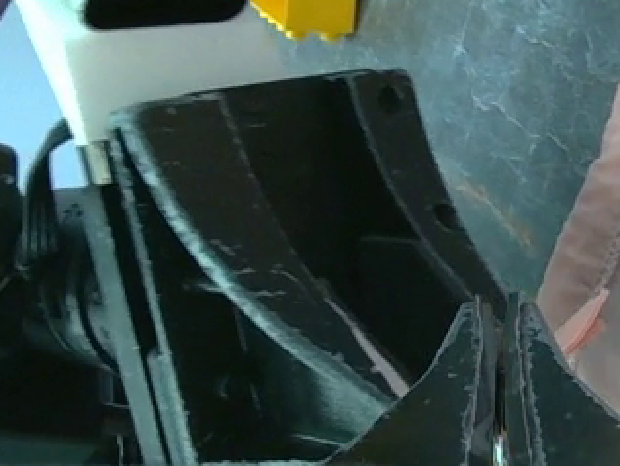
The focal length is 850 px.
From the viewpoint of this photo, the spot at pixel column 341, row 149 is 8.0 in away.
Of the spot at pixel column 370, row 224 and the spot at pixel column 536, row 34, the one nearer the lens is the spot at pixel column 370, row 224.
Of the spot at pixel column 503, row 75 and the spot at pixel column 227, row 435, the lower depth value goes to the spot at pixel column 227, row 435.
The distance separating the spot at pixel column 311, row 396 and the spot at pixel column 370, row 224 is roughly 1.7 in.
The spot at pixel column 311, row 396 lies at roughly 7.0 in from the camera.
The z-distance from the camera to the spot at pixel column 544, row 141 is 9.9 in.
